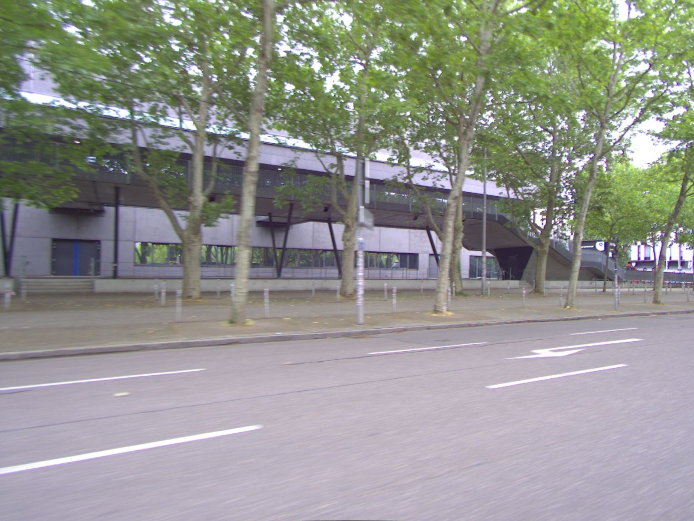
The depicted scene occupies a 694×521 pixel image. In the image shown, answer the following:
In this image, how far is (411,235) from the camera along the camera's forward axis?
4608 centimetres

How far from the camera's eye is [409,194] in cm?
3075

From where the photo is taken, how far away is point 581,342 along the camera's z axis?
8.74 meters

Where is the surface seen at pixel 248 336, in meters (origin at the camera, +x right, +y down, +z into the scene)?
(-2.33, 1.73, 10.14)

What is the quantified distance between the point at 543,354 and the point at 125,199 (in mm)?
27663

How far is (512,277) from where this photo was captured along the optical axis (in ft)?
118

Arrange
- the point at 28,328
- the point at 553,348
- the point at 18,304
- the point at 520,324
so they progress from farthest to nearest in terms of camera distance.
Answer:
the point at 18,304 → the point at 520,324 → the point at 28,328 → the point at 553,348

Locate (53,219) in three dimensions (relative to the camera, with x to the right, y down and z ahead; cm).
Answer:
(-2095, -279, 3085)

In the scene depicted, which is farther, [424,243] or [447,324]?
[424,243]

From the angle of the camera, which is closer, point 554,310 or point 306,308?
point 306,308

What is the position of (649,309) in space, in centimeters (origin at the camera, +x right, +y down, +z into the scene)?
(1332, 208, 1858)

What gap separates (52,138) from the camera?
15384 mm

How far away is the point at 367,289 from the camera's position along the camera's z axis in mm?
26439

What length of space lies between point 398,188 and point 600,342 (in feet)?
73.6

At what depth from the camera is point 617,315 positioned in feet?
51.1

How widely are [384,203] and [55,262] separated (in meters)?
23.9

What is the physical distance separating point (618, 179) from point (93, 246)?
40529 mm

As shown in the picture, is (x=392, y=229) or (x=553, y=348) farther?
(x=392, y=229)

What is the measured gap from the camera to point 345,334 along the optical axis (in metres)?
10.9

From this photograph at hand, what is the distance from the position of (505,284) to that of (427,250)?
18.5 meters

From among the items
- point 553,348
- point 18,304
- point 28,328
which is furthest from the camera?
point 18,304

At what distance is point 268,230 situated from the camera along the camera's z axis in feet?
126

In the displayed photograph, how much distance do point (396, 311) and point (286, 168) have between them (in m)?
10.5
